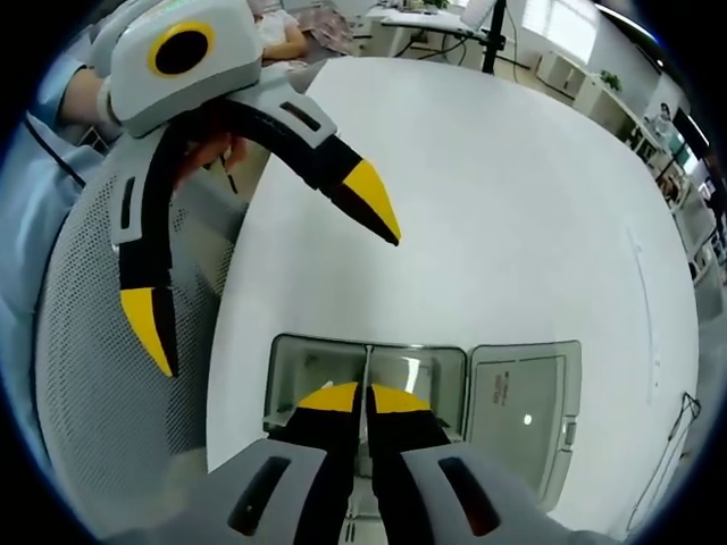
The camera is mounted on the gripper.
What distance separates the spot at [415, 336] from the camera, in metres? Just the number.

0.176

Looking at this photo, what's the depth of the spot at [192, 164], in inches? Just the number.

4.3

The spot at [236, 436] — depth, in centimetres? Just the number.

14.7

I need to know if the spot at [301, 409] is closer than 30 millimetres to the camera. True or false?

False.

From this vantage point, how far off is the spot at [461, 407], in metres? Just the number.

0.121

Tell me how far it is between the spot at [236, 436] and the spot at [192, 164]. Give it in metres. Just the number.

0.207

